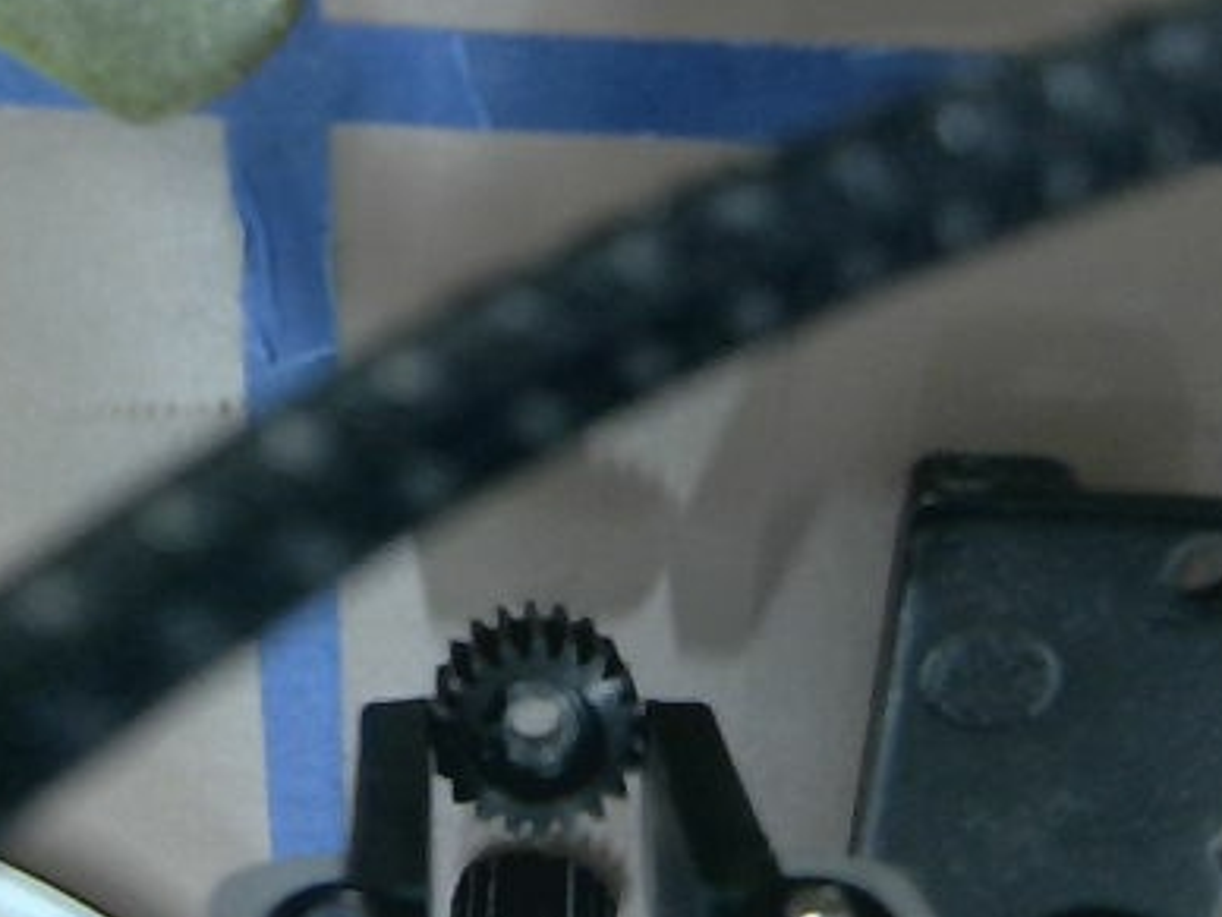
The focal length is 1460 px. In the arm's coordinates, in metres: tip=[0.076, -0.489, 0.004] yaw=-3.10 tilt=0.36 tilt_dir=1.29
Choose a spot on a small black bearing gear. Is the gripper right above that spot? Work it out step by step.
Small black bearing gear: pixel (536, 697)
Spot straight below the gripper: (534, 791)
Error right in the picture ≈ 0.001 m
Error up in the picture ≈ 0.016 m
Picture right, in the arm's axes = (cos(yaw), sin(yaw)) = (cos(-3.10), sin(-3.10)) = (-0.999, -0.042)
Picture up, in the arm's axes = (-sin(yaw), cos(yaw)) = (0.042, -0.999)
Move = error right · picture right + error up · picture up = 0.001 · (-0.999, -0.042) + 0.016 · (0.042, -0.999) = (0.000, -0.016) m
Goal = tip + move = (0.076, -0.489) + (0.000, -0.016) = (0.076, -0.505) m
Distance to move = √(0.000² + (-0.016)²) = 0.016 m
Lined up (within 0.02 m)? 0.016 < 0.02, so yes
